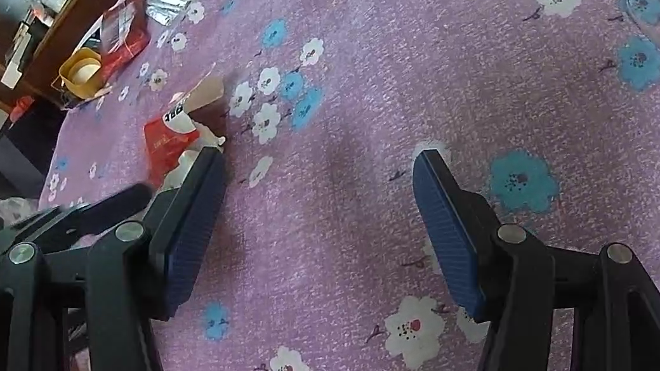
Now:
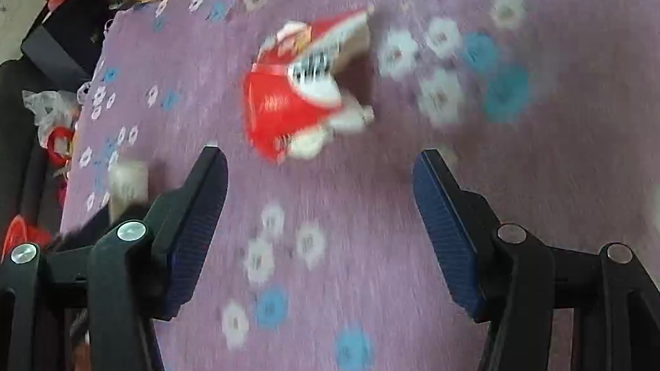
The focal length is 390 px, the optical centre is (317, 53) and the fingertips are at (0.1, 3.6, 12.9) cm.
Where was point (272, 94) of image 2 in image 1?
[157, 137]
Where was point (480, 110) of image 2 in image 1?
[289, 125]
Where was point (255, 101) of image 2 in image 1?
[145, 145]
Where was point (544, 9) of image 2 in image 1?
[335, 43]
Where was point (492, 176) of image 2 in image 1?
[295, 168]
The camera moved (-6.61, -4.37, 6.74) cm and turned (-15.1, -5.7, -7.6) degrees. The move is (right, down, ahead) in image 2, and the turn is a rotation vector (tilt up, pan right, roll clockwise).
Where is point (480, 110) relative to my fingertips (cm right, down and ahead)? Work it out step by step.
Match in image 1: (289, 125)
Lens distortion: too large to triangulate
Depth ≈ 15.6 cm
Right of the camera ≈ 7.0 cm
Down from the camera ≈ 2.4 cm
From the fingertips = (right, down, depth) - fingertips = (7.0, 2.4, 15.6) - (0.1, 3.6, 12.9) = (6.9, -1.2, 2.7) cm
Is that point where the fingertips would close? no
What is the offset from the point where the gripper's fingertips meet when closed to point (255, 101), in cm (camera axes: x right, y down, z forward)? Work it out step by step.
Match in image 1: (145, 145)
Lens distortion: too large to triangulate
Depth ≈ 20.4 cm
Right of the camera = (x - centre x) · depth / focal length = (255 - 317) · 20.4 / 390 = -3.2 cm
Down from the camera = (y - centre y) · depth / focal length = (101 - 53) · 20.4 / 390 = 2.5 cm
From the fingertips = (right, down, depth) - fingertips = (-3.2, 2.5, 20.4) - (0.1, 3.6, 12.9) = (-3.3, -1.1, 7.5) cm
Is that point where the fingertips would close? no
